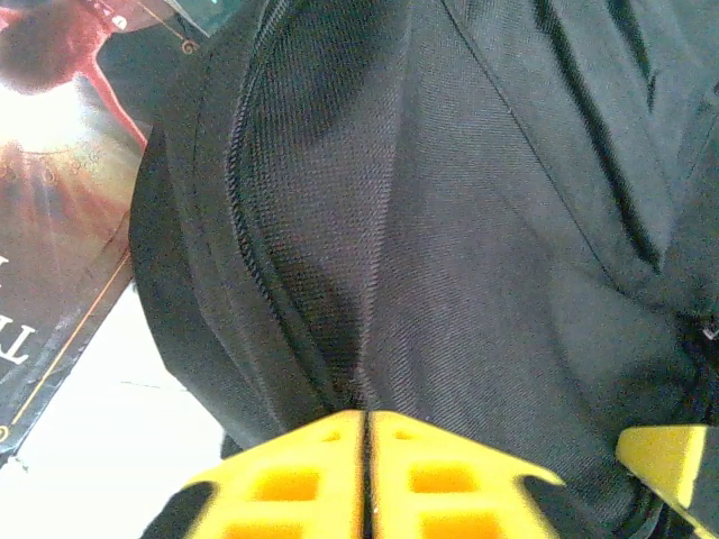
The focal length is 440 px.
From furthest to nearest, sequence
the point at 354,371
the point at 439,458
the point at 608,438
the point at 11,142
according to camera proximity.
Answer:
the point at 608,438 > the point at 11,142 > the point at 354,371 > the point at 439,458

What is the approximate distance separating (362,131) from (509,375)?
126 millimetres

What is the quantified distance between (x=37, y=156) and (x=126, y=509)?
0.499 ft

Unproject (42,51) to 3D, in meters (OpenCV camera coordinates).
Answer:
(-0.133, -0.090, 0.183)

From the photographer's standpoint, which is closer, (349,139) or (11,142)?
(349,139)

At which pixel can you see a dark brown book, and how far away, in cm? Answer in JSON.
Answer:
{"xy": [56, 215], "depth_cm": 18.1}

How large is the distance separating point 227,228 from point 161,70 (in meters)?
0.152

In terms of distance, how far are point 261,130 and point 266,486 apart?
78mm

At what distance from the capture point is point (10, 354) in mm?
170

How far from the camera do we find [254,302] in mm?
103

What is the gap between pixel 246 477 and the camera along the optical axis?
65mm

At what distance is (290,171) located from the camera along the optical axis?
0.105 metres

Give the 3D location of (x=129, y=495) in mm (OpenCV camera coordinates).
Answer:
(-99, 98, 188)

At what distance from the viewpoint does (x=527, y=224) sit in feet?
0.670

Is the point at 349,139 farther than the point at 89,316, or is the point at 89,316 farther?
the point at 89,316

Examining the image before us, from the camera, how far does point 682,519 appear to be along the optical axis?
20.4 centimetres

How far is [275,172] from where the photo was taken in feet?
0.344

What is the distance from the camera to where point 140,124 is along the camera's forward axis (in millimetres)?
201
